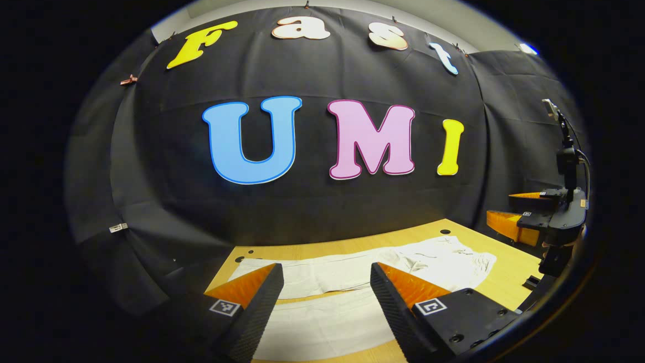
How far would I have to move to get from the rumpled waist seen at (449, 257) to the white trousers seen at (338, 316) in a straight line in cm?
Answer: 44.6
I'd like the distance from the camera to the white trousers seen at (338, 316). [cm]
Answer: 30.3
What's the range from the camera to the rumpled waist seen at (449, 257) in cm?
Answer: 45.4
Depth of the surface at (379, 286) from the viewer in cm?
Answer: 10.8
From where this photo was taken, how far away is the surface at (285, 296) in cm?
Answer: 37.9
How far from the surface at (250, 277) is the surface at (326, 240) in cm?
Answer: 61.5
How far away does the surface at (355, 83) sit from the point where this was shot in cm?
Answer: 53.6
